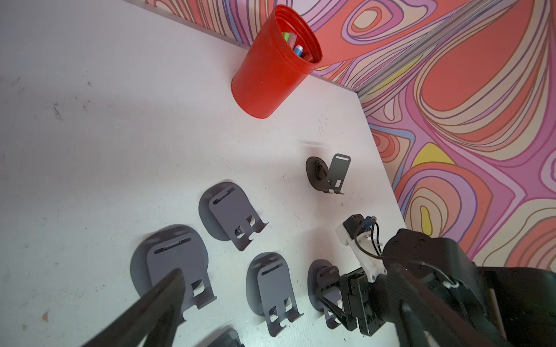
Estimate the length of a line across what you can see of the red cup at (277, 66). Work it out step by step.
True span ≈ 10.1 cm
Endpoints: (250, 48), (300, 82)
Apparent span = √((300 - 250)² + (82 - 48)²) = 60 px
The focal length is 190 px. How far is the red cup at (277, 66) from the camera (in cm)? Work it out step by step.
Distance = focal length · true span / apparent span = 190 · 10.1 / 60 = 32.0 cm
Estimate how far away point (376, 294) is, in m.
0.272
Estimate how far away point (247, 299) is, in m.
0.283
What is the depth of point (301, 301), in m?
0.333
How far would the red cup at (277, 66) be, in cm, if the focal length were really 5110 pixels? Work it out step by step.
Distance = focal length · true span / apparent span = 5110 · 10.1 / 60 = 860.2 cm
